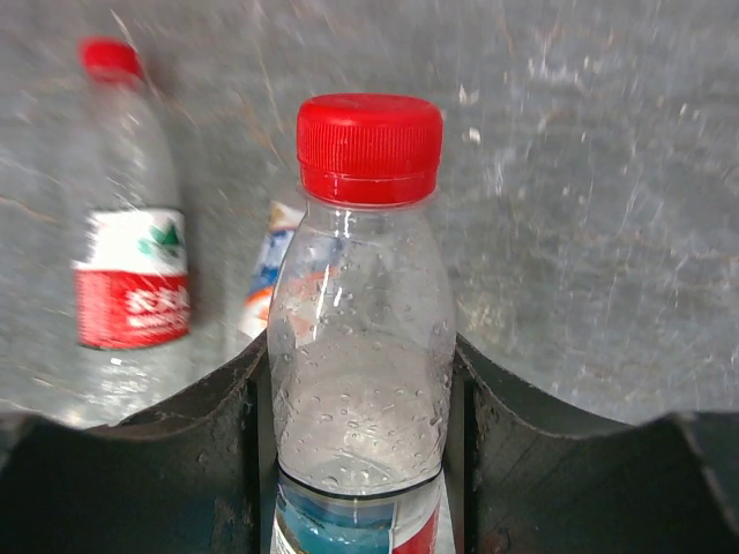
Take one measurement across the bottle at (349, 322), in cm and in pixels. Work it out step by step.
Physical size ≈ 4.4 cm
Edge pixels: (269, 322), (454, 324)
Apparent size = √((454 − 269)² + (324 − 322)²) = 185 px
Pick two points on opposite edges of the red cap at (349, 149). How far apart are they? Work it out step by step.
Physical size ≈ 3.0 cm
Edge pixels: (297, 149), (440, 149)
Apparent size = 440 − 297 = 143 px
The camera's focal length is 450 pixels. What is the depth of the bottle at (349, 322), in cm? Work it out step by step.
Depth = focal length × physical size ÷ apparent size = 450 × 4.4 ÷ 185 = 10.7 cm
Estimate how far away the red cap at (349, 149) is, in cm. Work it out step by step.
Depth = focal length × physical size ÷ apparent size = 450 × 3.0 ÷ 143 = 9.4 cm
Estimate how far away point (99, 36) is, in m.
0.305
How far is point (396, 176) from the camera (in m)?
0.090
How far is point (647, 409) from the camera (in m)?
0.273
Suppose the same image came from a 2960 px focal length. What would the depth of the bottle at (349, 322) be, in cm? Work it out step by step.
Depth = focal length × physical size ÷ apparent size = 2960 × 4.4 ÷ 185 = 70.4 cm
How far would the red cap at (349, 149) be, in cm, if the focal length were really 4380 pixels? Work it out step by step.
Depth = focal length × physical size ÷ apparent size = 4380 × 3.0 ÷ 143 = 91.9 cm
